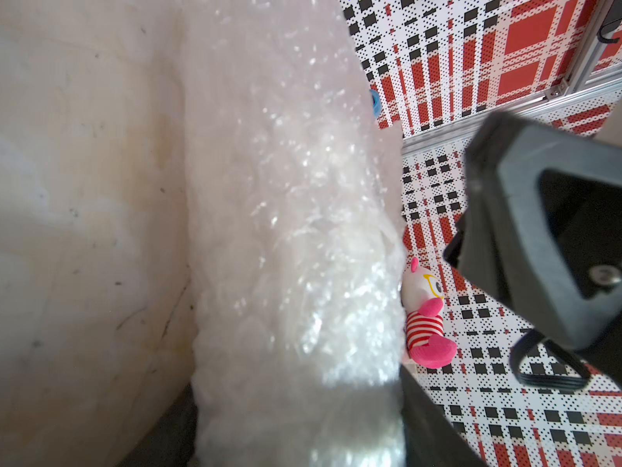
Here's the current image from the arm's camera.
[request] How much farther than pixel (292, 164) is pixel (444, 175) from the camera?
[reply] Around 67.7 centimeters, I think.
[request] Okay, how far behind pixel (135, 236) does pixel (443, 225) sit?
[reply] Around 62.5 centimeters deeper.
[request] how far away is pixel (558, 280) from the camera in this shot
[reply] Depth: 8.6 centimeters.
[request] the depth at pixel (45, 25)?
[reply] The depth is 6.7 centimeters.
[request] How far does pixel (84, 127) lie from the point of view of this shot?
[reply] Close to 7.2 centimeters.
